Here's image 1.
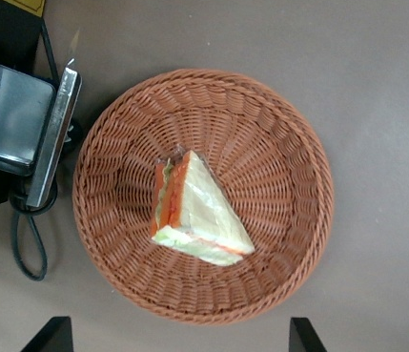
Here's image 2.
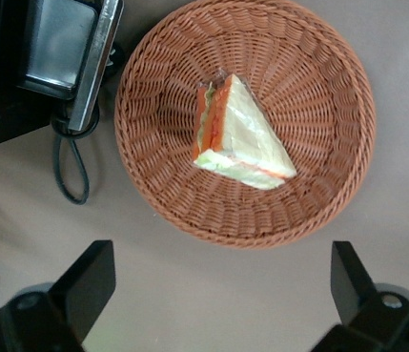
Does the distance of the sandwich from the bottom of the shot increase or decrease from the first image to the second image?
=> Increase.
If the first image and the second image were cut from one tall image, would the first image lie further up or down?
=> Up.
